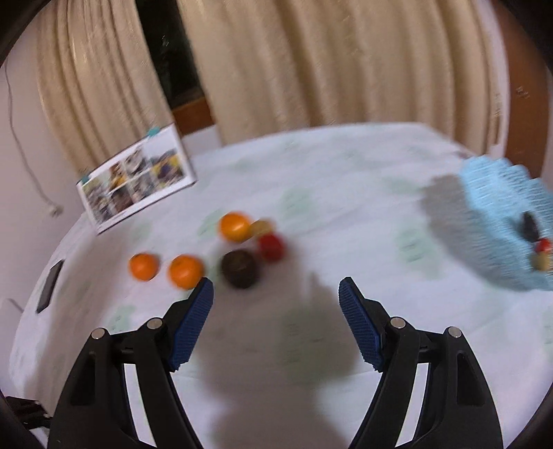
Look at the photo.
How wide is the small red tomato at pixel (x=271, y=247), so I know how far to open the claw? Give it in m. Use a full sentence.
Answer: For the small red tomato at pixel (x=271, y=247), the width is 0.025 metres.
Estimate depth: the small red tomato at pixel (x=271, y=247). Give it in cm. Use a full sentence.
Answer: In this image, the depth of the small red tomato at pixel (x=271, y=247) is roughly 20.6 centimetres.
